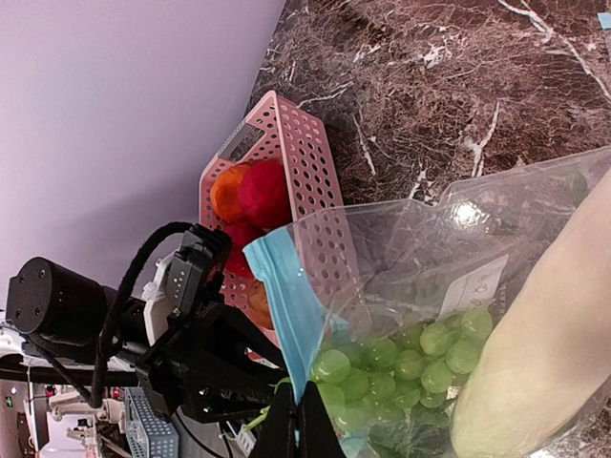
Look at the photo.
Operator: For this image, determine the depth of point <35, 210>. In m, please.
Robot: 0.483 m
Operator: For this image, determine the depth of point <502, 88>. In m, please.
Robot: 0.221 m
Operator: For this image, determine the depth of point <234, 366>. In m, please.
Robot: 0.203 m
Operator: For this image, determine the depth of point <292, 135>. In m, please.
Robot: 0.336 m
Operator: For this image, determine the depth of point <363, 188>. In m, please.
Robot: 0.336 m
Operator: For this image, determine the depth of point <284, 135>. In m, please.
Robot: 0.324 m
